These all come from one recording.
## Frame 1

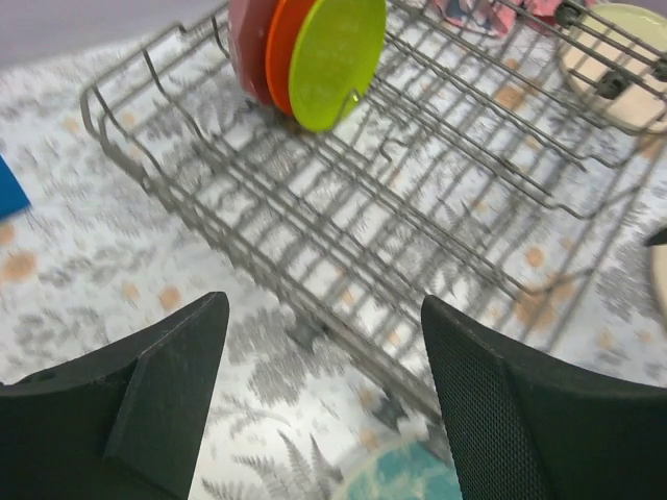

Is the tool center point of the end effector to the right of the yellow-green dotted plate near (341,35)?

Nope.

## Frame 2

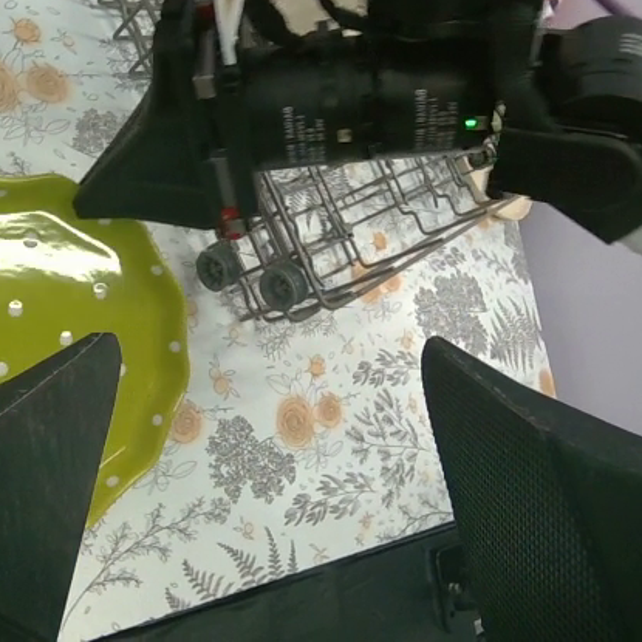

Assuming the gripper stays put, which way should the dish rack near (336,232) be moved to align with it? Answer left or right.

Left.

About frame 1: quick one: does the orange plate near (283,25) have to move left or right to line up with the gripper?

Right.

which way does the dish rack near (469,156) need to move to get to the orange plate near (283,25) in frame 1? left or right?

Left.

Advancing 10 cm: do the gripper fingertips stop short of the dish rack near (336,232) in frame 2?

Yep.

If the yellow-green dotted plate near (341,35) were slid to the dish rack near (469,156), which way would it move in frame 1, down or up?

Down.

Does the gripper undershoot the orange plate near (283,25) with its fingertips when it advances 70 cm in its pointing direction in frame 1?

Nope.

